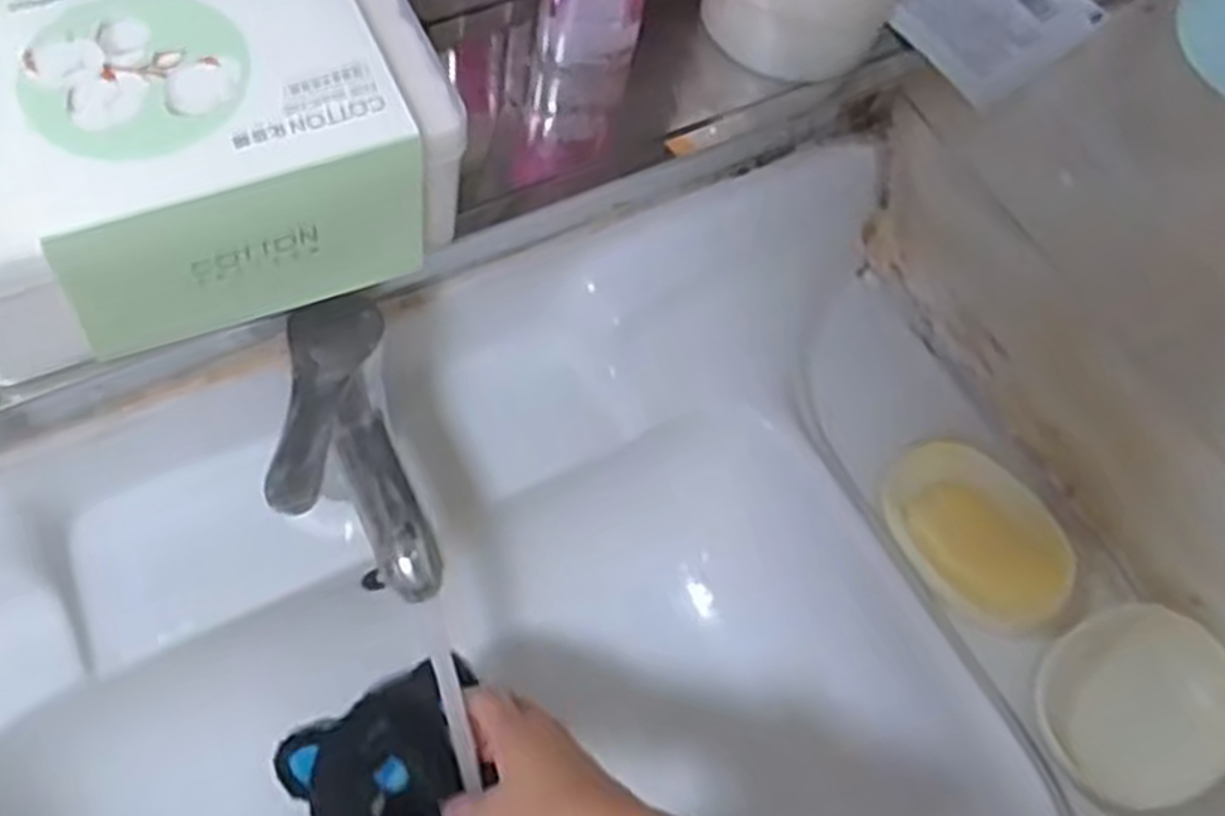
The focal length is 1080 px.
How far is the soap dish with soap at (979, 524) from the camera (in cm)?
66.4
